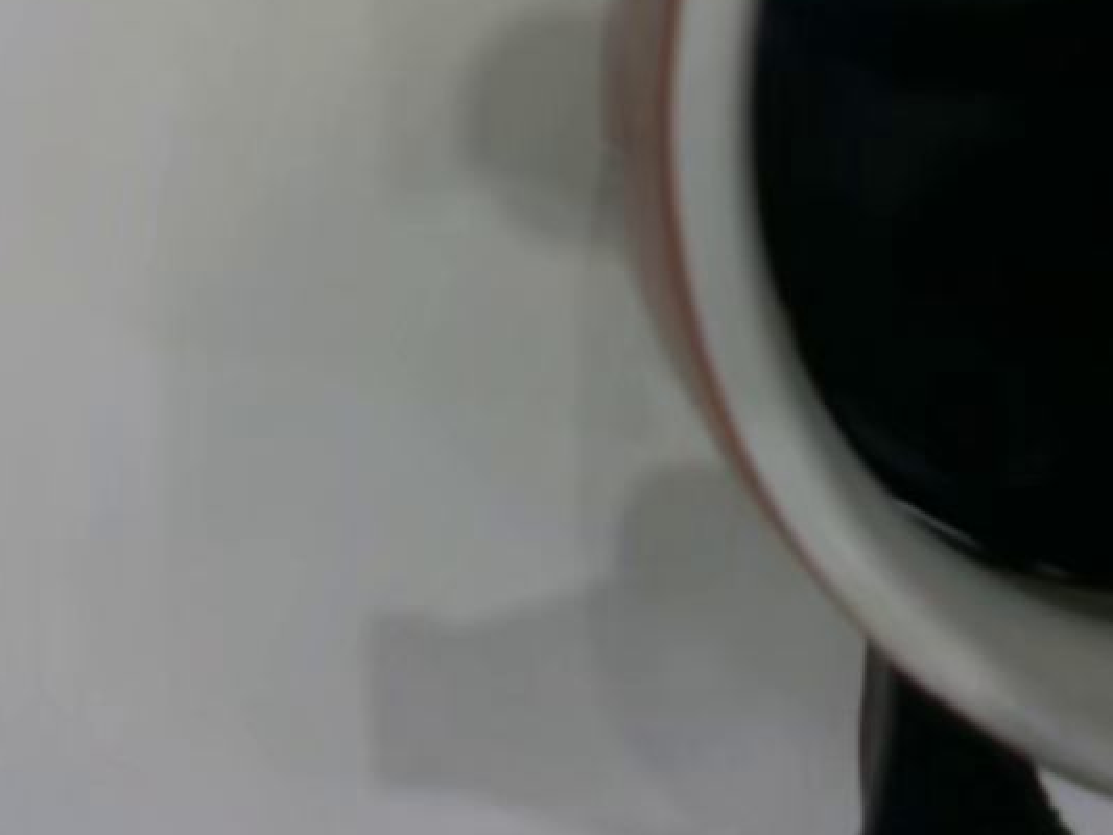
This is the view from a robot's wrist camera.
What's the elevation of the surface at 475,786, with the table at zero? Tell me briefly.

Measured up from the table, the surface at 475,786 is at 0.0 centimetres.

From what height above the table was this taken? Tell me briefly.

The lens's height over the table is 16.9 centimetres.

